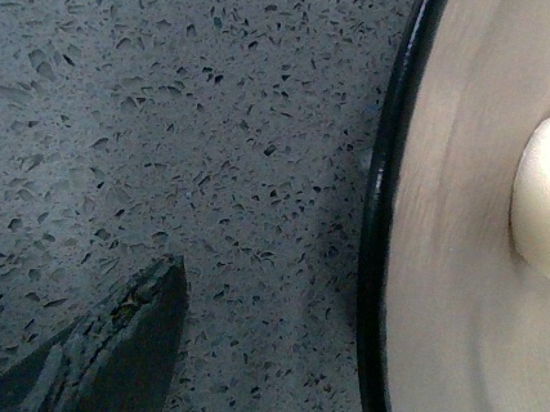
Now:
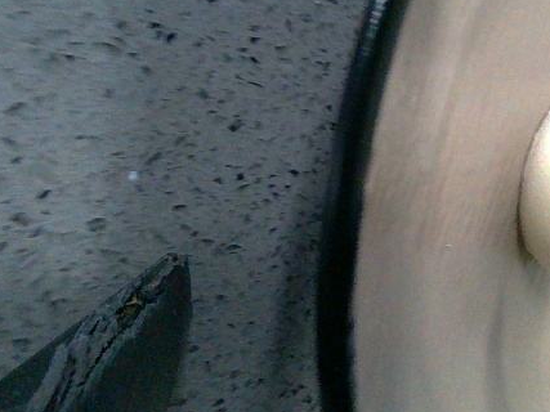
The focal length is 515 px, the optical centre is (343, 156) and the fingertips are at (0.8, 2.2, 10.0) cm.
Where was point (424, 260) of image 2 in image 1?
[433, 264]
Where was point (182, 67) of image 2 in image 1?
[227, 103]
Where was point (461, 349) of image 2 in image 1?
[461, 341]
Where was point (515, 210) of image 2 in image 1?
[507, 217]
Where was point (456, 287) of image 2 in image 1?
[457, 286]
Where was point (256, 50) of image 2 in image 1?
[287, 86]
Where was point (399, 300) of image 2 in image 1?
[415, 297]
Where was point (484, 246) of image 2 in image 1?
[480, 249]
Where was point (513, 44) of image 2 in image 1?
[506, 72]
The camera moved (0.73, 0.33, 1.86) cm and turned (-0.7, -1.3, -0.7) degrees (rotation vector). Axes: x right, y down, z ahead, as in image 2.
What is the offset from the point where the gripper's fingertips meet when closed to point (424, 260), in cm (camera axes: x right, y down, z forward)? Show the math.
Match in image 1: (433, 264)
Lens distortion: small
Corrected for the turn = (433, 264) rotated by (0.7, 1.3, 0.7) degrees = (444, 259)
Parallax in x = 444 - 424 = 20 px
Pixels from centre = 444 - 343 = 101 px
Depth = (focal length × move right - pixels from centre × move ahead) / parallax = (515 × 0.73 - 101 × 1.86) / 20 = (375.95 - 187.86) / 20 = 188.09 / 20 = 9.4 cm
Right of the camera = (x - centre x) × depth / focal length = (424 - 343) × 9.4 / 515 = 1.5 cm
Down from the camera = (y - centre y) × depth / focal length = (260 - 156) × 9.4 / 515 = 1.9 cm
Offset = (right, down, depth) - fingertips = (1.5, 1.9, 9.4) - (0.8, 2.2, 10.0) = (0.7, -0.3, -0.6) cm
Between the fingers? yes
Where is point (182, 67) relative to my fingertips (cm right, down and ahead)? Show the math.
Match in image 1: (227, 103)
Lens distortion: small
Corrected for the turn = (227, 103) rotated by (0.7, 1.3, 0.7) degrees = (240, 96)
Parallax in x = 240 - 182 = 58 px
Pixels from centre = 240 - 343 = -103 px
Depth = (focal length × move right - pixels from centre × move ahead) / parallax = (515 × 0.73 - (-103) × 1.86) / 58 = (375.95 - (-191.58)) / 58 = 567.53 / 58 = 9.8 cm
Right of the camera = (x - centre x) × depth / focal length = (182 - 343) × 9.8 / 515 = -3.1 cm
Down from the camera = (y - centre y) × depth / focal length = (67 - 156) × 9.8 / 515 = -1.7 cm
Offset = (right, down, depth) - fingertips = (-3.1, -1.7, 9.8) - (0.8, 2.2, 10.0) = (-3.9, -3.9, -0.2) cm
Between the fingers? no
